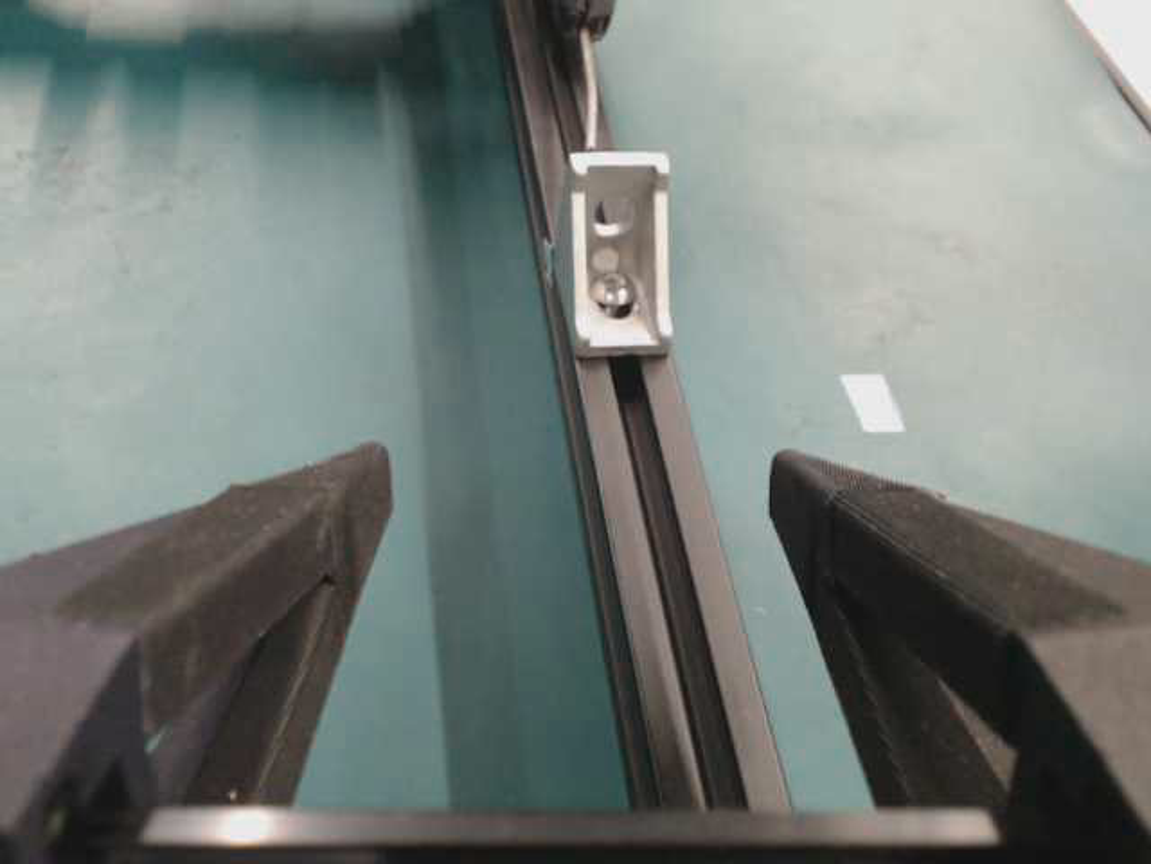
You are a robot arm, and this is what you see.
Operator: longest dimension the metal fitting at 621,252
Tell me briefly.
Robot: Estimated 37 millimeters.
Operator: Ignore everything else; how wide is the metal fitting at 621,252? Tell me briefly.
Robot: I'd say 18 millimeters.
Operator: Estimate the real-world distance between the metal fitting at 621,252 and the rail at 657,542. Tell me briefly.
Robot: I'd say 63 millimeters.
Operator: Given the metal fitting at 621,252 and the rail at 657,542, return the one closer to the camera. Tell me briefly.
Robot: The rail sits closer.
